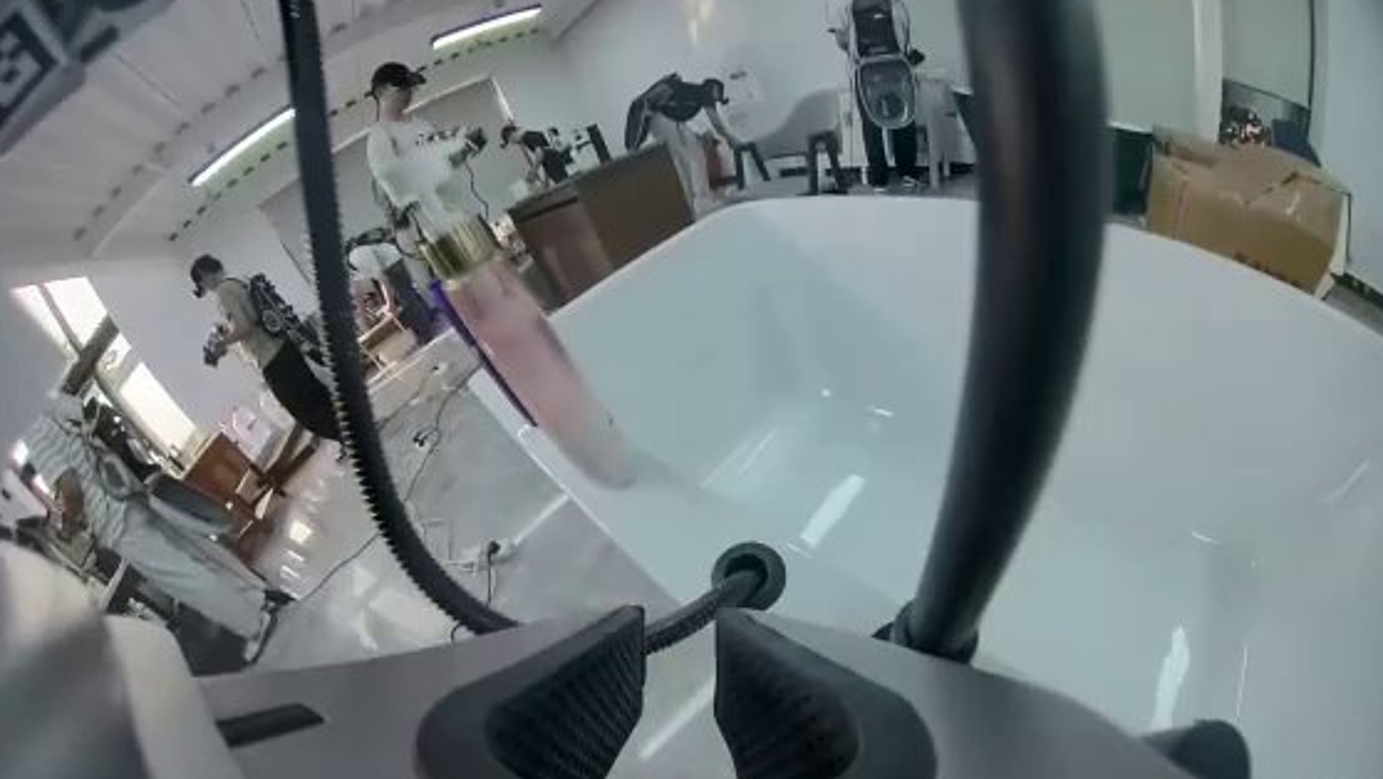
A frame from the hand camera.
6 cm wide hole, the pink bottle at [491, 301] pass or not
Yes.
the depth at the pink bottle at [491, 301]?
About 20.0 cm.
